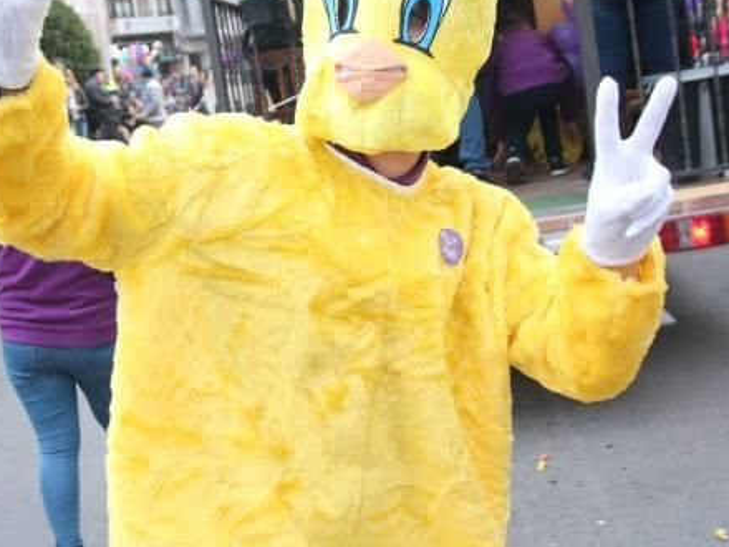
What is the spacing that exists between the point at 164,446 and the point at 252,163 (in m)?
0.49

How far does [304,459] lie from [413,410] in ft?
0.68

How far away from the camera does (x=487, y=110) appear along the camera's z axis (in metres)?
6.57

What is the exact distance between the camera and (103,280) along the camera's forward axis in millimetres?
3577

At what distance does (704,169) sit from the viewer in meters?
5.35

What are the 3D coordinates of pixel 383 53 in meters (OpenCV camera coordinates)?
(0.03, -0.37, 1.76)

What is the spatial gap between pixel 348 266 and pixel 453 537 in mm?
528

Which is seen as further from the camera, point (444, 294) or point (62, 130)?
point (444, 294)

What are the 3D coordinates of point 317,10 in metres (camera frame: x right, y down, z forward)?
(-0.09, -0.47, 1.89)

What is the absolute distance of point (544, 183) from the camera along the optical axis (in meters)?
6.20

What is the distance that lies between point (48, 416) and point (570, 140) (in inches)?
172

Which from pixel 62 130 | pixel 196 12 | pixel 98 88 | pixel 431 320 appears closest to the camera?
pixel 62 130

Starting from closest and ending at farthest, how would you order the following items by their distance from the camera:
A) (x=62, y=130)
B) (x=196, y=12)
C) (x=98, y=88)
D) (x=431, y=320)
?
1. (x=62, y=130)
2. (x=431, y=320)
3. (x=98, y=88)
4. (x=196, y=12)

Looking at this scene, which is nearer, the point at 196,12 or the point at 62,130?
the point at 62,130

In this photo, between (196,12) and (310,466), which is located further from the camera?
(196,12)

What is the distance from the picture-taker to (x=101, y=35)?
59576 millimetres

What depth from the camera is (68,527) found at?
3.81 meters

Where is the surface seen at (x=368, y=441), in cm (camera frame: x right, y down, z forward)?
(1, 28, 177)

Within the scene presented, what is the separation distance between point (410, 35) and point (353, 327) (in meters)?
0.51

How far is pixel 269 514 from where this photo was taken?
1.74 m

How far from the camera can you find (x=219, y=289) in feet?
5.67

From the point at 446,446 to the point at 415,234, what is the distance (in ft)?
1.21

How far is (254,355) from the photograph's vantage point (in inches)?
68.2
